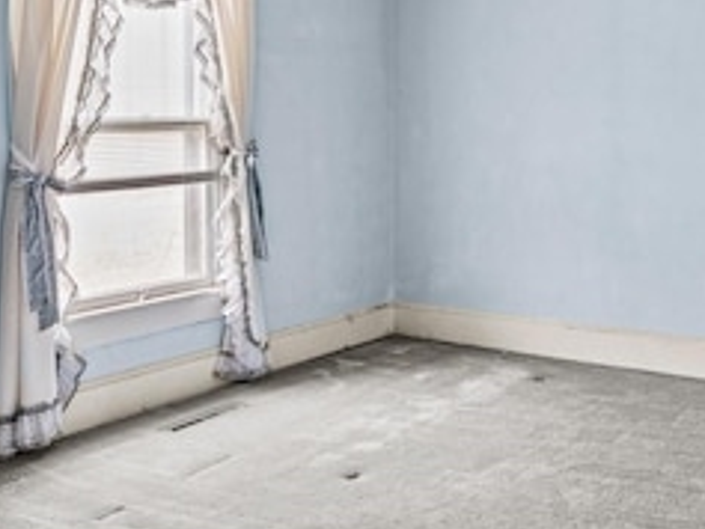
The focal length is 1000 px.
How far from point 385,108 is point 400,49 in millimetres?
377

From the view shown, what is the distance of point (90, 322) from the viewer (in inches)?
183

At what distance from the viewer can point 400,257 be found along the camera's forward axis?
20.5 ft

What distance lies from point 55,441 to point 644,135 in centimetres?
316

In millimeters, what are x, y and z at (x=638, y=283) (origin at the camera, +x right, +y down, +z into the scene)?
(1534, 105, 5231)

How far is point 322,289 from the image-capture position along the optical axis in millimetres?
5840

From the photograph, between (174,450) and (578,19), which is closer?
(174,450)

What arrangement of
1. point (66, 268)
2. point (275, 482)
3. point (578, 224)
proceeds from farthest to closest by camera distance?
point (578, 224) → point (66, 268) → point (275, 482)

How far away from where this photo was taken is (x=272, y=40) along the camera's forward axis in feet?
17.7

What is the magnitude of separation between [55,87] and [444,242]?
2538 millimetres

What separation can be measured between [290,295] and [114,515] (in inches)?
85.0

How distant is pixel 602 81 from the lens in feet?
17.3

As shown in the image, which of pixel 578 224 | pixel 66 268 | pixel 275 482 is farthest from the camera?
pixel 578 224

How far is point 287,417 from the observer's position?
15.3 ft

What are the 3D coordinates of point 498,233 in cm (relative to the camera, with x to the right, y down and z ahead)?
(86, -18, 580)

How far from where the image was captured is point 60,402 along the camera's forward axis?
4.46 metres

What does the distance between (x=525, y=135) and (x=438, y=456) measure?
2.25 meters

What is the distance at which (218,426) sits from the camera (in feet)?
15.0

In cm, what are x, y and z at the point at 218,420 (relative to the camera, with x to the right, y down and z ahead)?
(-57, 69, 467)

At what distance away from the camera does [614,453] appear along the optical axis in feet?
13.0

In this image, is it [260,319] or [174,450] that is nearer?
[174,450]

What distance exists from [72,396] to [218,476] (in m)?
0.94

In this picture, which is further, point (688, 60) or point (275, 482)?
point (688, 60)
